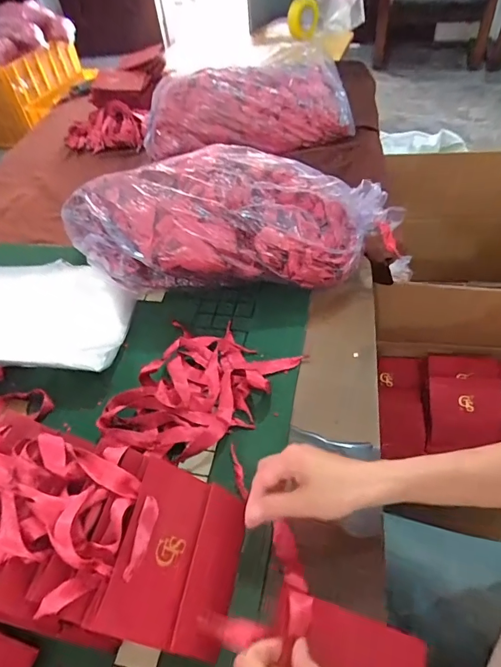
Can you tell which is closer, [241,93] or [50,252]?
[50,252]

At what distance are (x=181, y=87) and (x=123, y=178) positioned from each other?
43.7 centimetres

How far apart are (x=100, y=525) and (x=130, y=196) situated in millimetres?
429

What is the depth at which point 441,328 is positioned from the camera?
858mm

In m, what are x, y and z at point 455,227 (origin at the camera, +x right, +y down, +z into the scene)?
(0.567, -0.295, 1.171)

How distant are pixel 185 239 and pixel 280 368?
21.3 centimetres

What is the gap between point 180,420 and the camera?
517 mm

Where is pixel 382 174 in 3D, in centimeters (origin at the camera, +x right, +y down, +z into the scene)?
(32.1, -38.6, 102.5)

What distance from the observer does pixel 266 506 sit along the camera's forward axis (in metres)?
0.39

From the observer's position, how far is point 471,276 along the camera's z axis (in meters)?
1.32

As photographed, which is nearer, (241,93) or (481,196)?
(241,93)

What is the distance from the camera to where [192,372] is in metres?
0.56

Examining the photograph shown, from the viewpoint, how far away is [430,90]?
204.6 cm

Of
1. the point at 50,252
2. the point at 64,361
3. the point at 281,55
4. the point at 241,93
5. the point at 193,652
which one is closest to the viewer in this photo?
the point at 193,652

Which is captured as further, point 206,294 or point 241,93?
point 241,93

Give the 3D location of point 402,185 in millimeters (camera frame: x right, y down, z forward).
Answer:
(384, -373, 1063)

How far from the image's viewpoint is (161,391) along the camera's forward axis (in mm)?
525

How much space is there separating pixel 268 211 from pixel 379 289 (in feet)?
0.98

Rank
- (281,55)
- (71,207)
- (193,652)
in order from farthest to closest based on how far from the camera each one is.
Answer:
(281,55) → (71,207) → (193,652)

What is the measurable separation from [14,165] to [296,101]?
0.73 metres

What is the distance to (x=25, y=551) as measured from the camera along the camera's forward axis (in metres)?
0.34

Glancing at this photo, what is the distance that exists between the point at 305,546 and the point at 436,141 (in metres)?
1.61

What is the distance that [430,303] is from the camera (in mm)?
817
